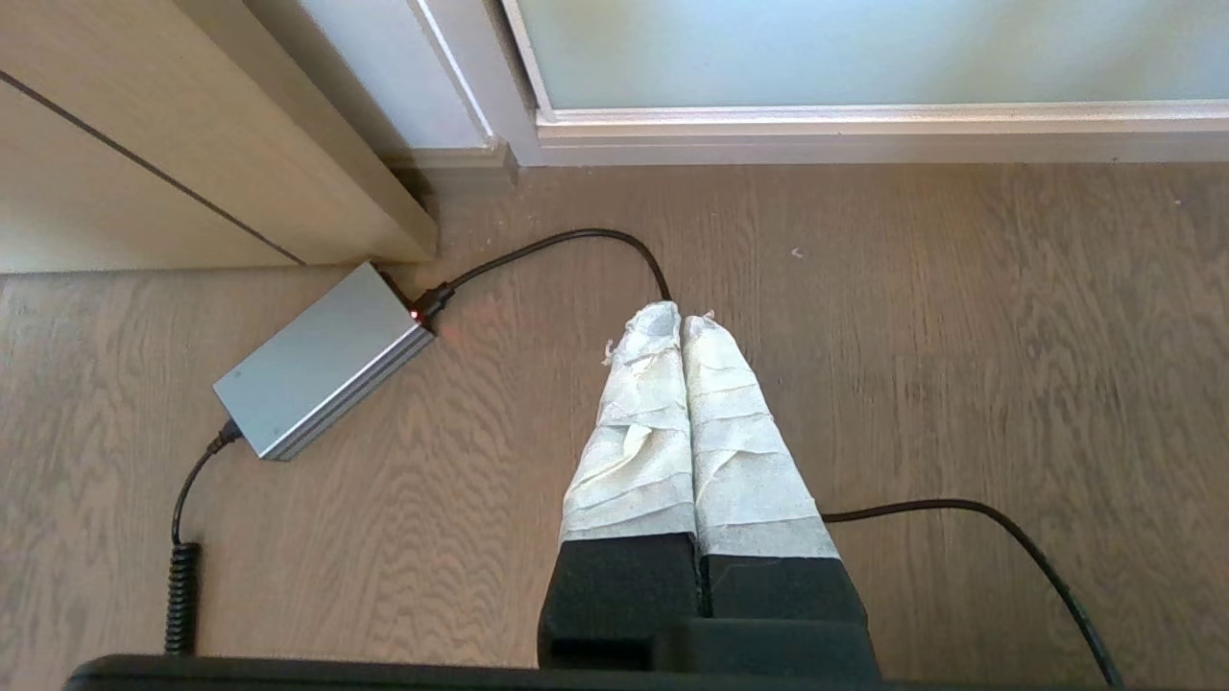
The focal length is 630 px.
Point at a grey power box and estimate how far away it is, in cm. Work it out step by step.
Position in the image: (351, 339)
Edges: (242, 430), (402, 296)
Apparent size = √((402 − 242)² + (430 − 296)²) = 209 px
Real size ≈ 21.9 cm
Distance = focal length × real size / apparent size = 630 × 21.9 / 209 = 66.0 cm
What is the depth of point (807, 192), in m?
0.732
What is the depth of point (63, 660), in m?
0.675
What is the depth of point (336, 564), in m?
0.678
